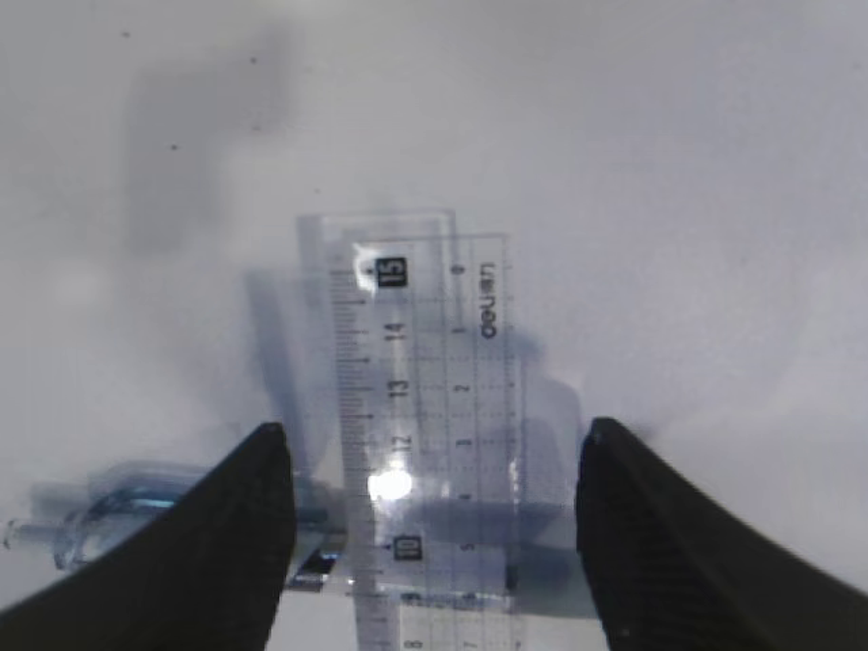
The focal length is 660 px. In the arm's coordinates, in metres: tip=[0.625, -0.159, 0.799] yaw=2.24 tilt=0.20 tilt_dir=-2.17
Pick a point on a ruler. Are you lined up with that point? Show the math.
Ruler: pixel (421, 297)
Going straight down, the gripper lands at: (430, 439)
Error right in the picture ≈ -0.001 m
Error up in the picture ≈ 0.028 m
Picture right, in the arm's axes = (cos(yaw), sin(yaw)) = (cos(2.24), sin(2.24)) = (-0.620, 0.784)
Picture up, in the arm's axes = (-sin(yaw), cos(yaw)) = (-0.784, -0.620)
Move = error right * picture right + error up * picture up = -0.001 * (-0.620, 0.784) + 0.028 * (-0.784, -0.620) = (-0.021, -0.018) m
New position = tip + move = (0.625, -0.159) + (-0.021, -0.018) = (0.604, -0.177) m
Length of the move = sqrt((-0.021)^2 + (-0.018)^2) = 0.028 m
Lined up (within 0.02 m)? 0.028 >= 0.02, so no
